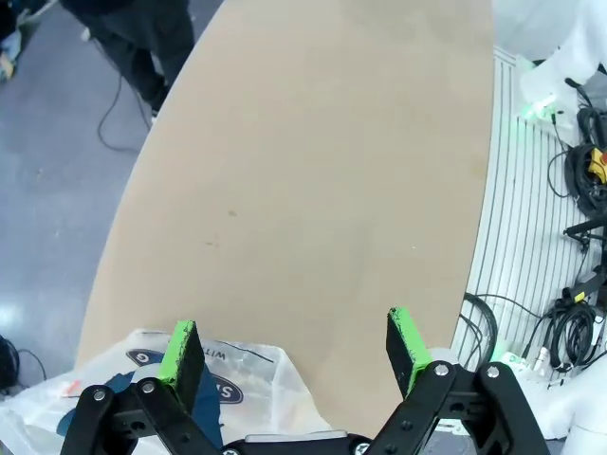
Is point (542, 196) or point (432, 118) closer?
point (432, 118)

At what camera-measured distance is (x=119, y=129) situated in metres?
1.301

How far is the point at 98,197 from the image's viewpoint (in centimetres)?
126.0

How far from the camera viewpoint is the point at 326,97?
0.567m

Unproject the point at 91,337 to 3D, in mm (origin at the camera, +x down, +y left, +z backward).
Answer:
(159, 370, -482)

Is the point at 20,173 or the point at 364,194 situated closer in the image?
the point at 364,194

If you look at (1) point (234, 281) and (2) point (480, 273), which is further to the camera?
(2) point (480, 273)

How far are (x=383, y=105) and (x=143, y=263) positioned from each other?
494mm

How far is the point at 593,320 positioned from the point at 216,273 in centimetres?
86.9

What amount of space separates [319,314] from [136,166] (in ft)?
1.296

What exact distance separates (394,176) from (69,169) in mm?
1438

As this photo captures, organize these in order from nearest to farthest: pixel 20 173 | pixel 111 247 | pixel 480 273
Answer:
pixel 111 247
pixel 480 273
pixel 20 173

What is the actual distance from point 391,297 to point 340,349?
0.379 feet

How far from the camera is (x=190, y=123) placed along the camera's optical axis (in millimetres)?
542

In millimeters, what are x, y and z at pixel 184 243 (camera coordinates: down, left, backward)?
(-1, 199, -517)

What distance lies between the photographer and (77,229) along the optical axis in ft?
4.047

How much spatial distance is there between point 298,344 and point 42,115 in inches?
69.08

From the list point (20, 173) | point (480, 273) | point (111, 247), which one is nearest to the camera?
point (111, 247)

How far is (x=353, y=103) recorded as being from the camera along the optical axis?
568 mm

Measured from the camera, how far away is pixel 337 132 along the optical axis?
0.559m

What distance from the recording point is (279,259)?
52.5 cm

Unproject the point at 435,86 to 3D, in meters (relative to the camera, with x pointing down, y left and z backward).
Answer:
(-0.306, -0.244, -0.587)

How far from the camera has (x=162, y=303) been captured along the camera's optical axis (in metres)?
0.501
